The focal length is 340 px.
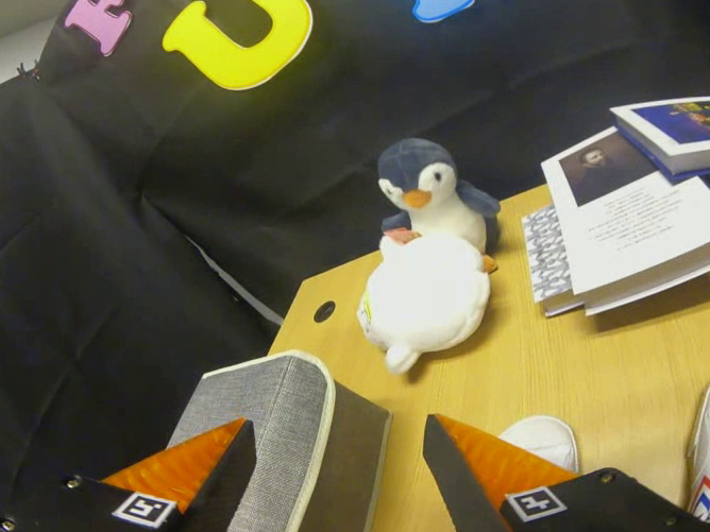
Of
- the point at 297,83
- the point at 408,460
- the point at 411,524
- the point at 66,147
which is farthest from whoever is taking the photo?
the point at 66,147

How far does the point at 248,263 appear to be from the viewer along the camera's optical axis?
3.094 ft

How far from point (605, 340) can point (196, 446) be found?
383 mm

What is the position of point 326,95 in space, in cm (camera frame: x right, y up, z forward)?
(-4.6, 35.2, 53.9)

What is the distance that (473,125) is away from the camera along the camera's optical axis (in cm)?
51.2

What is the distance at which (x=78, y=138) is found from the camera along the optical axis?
27.05 inches

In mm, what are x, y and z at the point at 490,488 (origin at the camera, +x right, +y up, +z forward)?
(43, -78, 77)

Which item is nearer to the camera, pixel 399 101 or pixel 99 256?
pixel 399 101

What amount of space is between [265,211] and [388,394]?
1.854 feet

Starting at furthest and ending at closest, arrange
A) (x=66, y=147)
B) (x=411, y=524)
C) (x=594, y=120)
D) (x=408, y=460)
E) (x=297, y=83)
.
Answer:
(x=66, y=147), (x=297, y=83), (x=594, y=120), (x=408, y=460), (x=411, y=524)

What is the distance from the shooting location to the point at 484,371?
1.197 ft

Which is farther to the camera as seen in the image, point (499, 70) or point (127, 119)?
point (127, 119)

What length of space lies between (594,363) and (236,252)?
0.884 metres

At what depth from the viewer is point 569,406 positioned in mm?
264

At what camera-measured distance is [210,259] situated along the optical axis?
1009 mm

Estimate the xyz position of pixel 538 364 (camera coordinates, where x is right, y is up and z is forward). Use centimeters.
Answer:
(20.5, -12.3, 32.6)

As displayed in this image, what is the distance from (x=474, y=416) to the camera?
32.2cm

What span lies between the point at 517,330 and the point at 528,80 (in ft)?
1.446

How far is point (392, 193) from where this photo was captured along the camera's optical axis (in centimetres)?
41.3

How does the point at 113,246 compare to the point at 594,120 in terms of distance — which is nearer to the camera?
the point at 594,120

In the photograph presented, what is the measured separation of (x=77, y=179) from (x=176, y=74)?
0.484 metres

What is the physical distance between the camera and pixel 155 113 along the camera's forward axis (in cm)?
63.2

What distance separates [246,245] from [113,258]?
1.304ft
